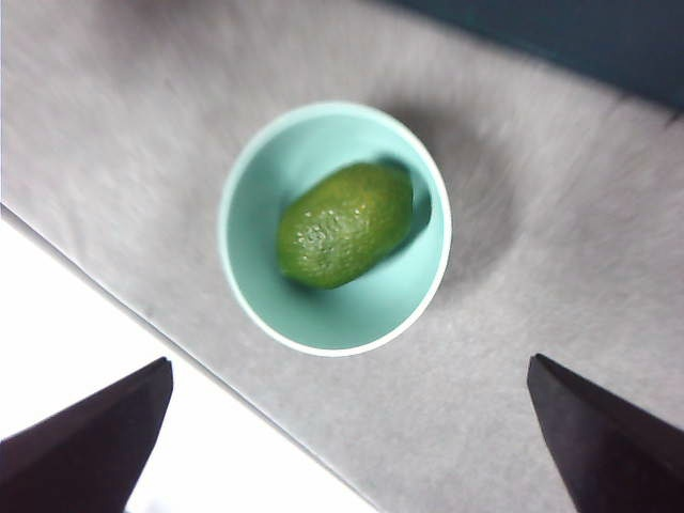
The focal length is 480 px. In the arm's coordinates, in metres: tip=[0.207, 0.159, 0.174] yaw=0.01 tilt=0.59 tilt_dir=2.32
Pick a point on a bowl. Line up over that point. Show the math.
Bowl: at (230, 213)
Spot straight below the gripper: (466, 323)
Gap right in the image ≈ -0.117 m
Gap up in the image ≈ 0.059 m
Image right, in the arm's axes = (cos(yaw), sin(yaw)) = (cos(0.01), sin(0.01)) = (1.000, 0.010)
Image up, in the arm's axes = (-sin(yaw), cos(yaw)) = (-0.010, 1.000)
Move = gap right × image right + gap up × image up = -0.117 × (1.000, 0.010) + 0.059 × (-0.010, 1.000) = (-0.118, 0.058) m
Target = tip + move = (0.207, 0.159) + (-0.118, 0.058) = (0.089, 0.217) m
Length of the move = √((-0.118)² + 0.058²) = 0.131 m
Already lined up (within 0.02 m)? 0.131 ≥ 0.02, so no
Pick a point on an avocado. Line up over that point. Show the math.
Avocado: at (345, 223)
Spot straight below the gripper: (466, 323)
Gap right in the image ≈ -0.049 m
Gap up in the image ≈ 0.051 m
Image right, in the arm's axes = (cos(yaw), sin(yaw)) = (cos(0.01), sin(0.01)) = (1.000, 0.010)
Image up, in the arm's axes = (-sin(yaw), cos(yaw)) = (-0.010, 1.000)
Move = gap right × image right + gap up × image up = -0.049 × (1.000, 0.010) + 0.051 × (-0.010, 1.000) = (-0.050, 0.051) m
Target = tip + move = (0.207, 0.159) + (-0.050, 0.051) = (0.157, 0.210) m
Length of the move = √((-0.050)² + 0.051²) = 0.071 m
Already lined up (within 0.02 m)? 0.071 ≥ 0.02, so no
